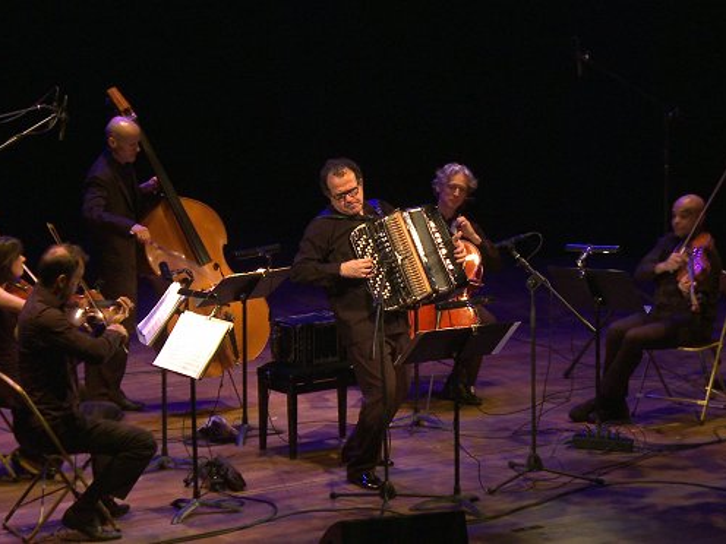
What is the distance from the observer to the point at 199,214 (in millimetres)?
16959

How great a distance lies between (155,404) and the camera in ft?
57.6

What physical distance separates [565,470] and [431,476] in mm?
809

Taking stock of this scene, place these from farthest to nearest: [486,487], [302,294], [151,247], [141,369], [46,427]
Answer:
[302,294], [141,369], [151,247], [486,487], [46,427]

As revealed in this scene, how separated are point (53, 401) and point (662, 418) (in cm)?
590

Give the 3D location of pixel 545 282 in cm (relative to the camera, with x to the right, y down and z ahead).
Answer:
(103, 6, 1454)

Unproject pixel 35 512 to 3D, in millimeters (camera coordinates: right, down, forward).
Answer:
(-1675, 1233, 13150)

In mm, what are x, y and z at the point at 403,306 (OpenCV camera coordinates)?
(213, 182, 13601)

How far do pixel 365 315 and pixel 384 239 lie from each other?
489 millimetres

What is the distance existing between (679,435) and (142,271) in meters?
3.71

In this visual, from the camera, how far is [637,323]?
1682cm

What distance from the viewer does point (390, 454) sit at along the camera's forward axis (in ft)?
50.0

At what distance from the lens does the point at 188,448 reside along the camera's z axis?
50.9 feet

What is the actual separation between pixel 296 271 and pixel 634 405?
14.4ft

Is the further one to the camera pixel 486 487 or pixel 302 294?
pixel 302 294

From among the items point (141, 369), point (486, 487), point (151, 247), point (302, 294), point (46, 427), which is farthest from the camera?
point (302, 294)

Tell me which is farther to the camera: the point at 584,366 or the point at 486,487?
the point at 584,366

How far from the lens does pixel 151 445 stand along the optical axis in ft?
40.3

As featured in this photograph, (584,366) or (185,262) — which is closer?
(185,262)

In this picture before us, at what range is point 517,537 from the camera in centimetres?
1240

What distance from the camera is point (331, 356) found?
1570 centimetres

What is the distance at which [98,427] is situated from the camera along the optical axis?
40.1 ft

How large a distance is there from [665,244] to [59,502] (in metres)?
5.86
